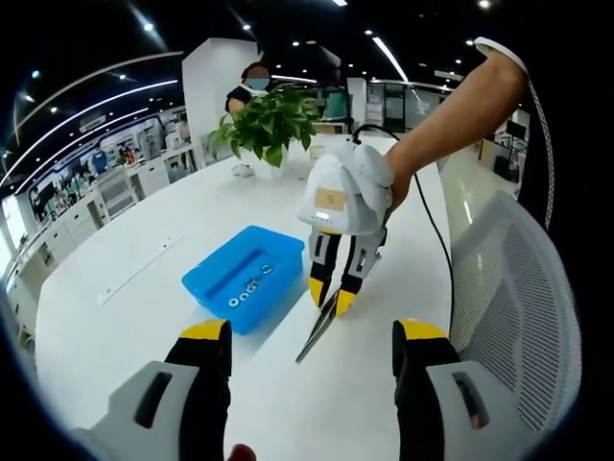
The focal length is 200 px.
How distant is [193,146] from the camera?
2.68 metres

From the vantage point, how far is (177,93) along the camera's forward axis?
115.01 inches

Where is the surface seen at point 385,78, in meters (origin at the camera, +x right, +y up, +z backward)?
(2.137, 4.421, -4.342)

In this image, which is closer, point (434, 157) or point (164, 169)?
point (434, 157)

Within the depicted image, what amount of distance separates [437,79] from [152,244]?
22.346 ft

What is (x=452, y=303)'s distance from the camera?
0.802ft

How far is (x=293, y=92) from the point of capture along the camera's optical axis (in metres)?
0.57

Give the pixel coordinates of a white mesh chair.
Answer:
(518, 307)

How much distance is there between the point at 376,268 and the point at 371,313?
9.2cm

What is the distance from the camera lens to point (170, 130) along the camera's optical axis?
3.22 meters

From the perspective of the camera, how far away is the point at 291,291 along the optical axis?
299 millimetres

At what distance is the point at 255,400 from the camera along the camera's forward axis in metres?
0.16

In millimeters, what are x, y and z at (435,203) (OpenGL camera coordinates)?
(361, 82, -510)

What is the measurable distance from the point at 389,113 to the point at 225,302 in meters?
6.34

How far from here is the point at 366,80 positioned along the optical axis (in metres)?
4.55

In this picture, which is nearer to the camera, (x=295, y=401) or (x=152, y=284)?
(x=295, y=401)

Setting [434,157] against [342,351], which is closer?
[434,157]

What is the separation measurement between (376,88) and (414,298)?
20.920ft
